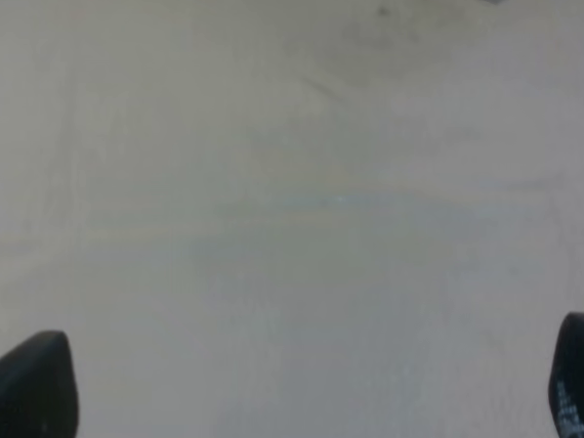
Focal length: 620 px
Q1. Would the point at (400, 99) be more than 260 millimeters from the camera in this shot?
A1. yes

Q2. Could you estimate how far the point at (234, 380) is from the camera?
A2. about 355 millimeters

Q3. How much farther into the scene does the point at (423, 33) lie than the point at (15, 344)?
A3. about 147 millimeters

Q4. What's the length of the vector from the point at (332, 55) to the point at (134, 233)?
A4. about 214 millimeters

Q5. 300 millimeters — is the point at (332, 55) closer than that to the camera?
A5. no

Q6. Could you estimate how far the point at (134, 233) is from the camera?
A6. about 412 millimeters

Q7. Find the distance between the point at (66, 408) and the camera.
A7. about 121 millimeters

